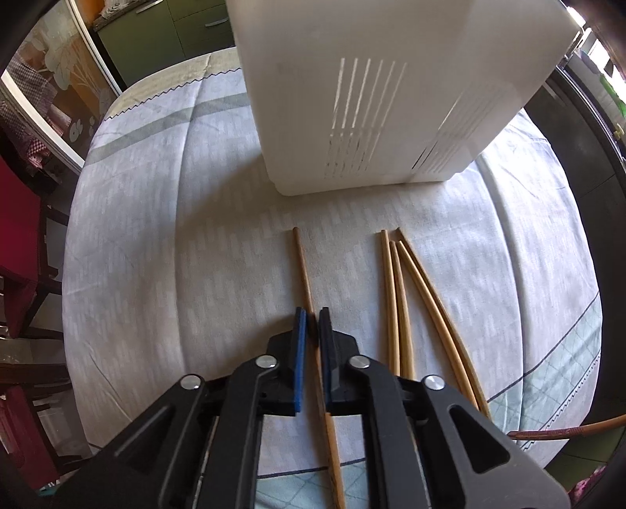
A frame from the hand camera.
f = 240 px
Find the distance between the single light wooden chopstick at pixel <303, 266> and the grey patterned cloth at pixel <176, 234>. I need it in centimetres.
8.6 centimetres
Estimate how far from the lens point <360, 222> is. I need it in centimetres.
14.4 centimetres
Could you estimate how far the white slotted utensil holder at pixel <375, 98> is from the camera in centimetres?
7.4 centimetres
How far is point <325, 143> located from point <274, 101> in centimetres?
3.4 centimetres
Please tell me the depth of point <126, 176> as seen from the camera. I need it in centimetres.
15.2 centimetres
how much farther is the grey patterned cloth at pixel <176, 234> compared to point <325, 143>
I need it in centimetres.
4.0 centimetres
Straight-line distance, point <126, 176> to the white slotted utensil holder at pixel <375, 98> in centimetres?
19.7 centimetres
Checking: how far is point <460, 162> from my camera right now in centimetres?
12.6 centimetres
